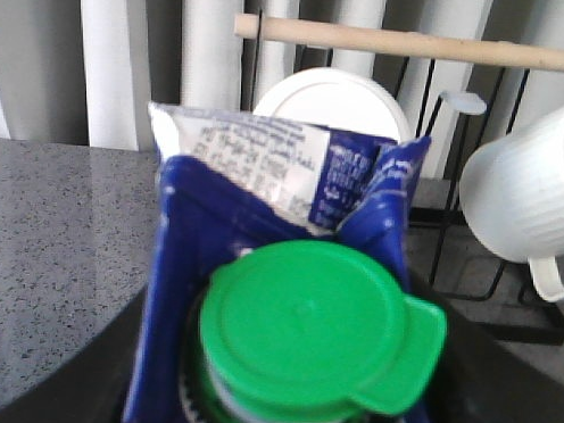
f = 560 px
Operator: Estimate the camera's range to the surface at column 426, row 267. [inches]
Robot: That's 16.6 in.
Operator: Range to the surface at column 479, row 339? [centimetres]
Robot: Estimated at 8.6 cm.
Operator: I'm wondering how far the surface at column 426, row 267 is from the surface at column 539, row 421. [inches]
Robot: ~14.2 in
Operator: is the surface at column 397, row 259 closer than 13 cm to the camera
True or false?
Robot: True.
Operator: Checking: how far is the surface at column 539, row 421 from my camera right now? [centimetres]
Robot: That's 6.8 cm.
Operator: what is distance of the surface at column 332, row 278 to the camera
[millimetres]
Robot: 83 mm or so.
